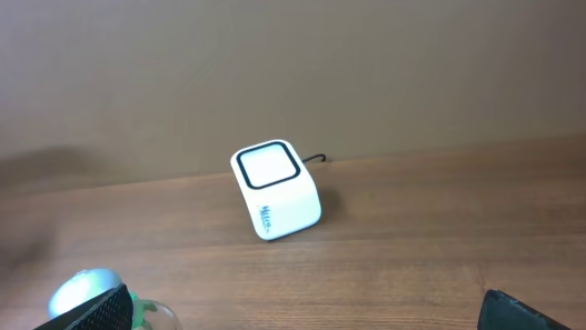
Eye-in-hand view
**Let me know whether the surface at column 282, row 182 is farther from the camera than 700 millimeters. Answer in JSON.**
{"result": false}

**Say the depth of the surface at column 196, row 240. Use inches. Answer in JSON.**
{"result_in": 19.4}

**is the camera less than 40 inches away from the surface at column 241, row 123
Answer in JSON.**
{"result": true}

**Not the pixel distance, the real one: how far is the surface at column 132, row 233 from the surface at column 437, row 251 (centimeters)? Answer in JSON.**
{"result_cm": 43.1}

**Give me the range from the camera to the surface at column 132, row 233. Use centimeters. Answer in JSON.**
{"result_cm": 54.8}

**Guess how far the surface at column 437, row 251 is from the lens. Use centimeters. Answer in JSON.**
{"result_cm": 36.9}

